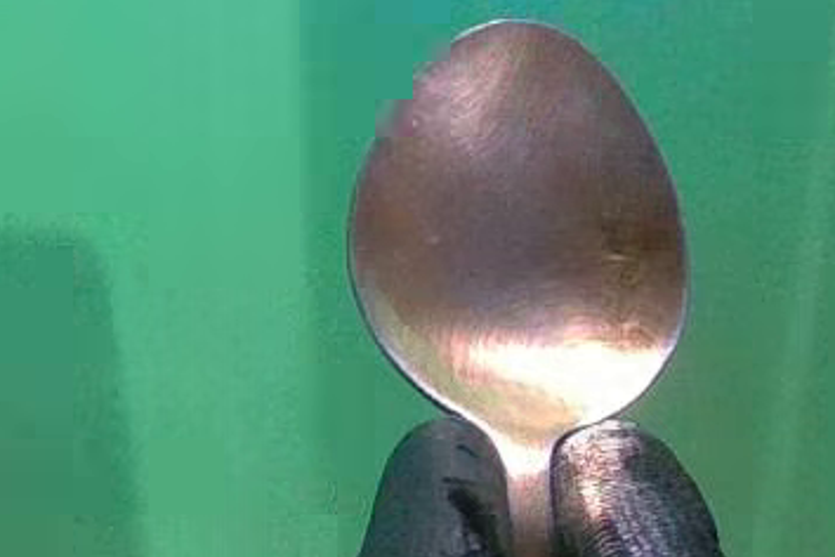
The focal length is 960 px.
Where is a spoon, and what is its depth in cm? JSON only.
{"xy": [517, 227], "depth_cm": 11.3}
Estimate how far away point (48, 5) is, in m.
0.345
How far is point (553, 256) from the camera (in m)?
0.113
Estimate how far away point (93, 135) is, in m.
0.361
